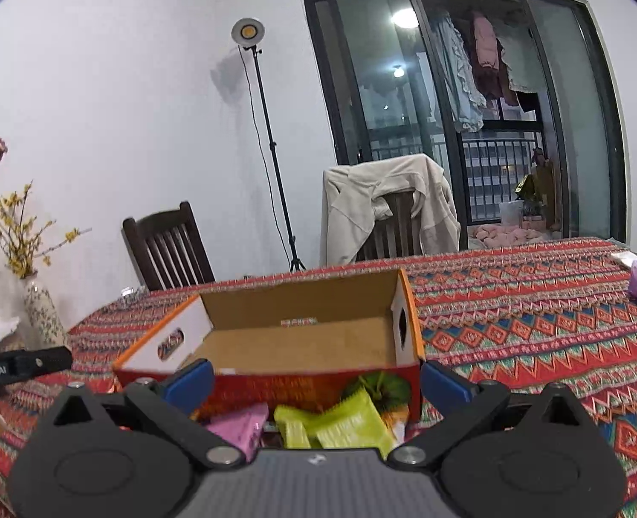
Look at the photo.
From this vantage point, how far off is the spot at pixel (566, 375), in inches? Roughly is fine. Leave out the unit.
9
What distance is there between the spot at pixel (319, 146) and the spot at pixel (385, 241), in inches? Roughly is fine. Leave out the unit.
37
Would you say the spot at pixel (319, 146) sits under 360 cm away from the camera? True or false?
true
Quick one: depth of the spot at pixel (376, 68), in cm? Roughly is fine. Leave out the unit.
183
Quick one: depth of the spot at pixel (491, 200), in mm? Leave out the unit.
3428
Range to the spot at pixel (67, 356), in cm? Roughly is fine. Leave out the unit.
17
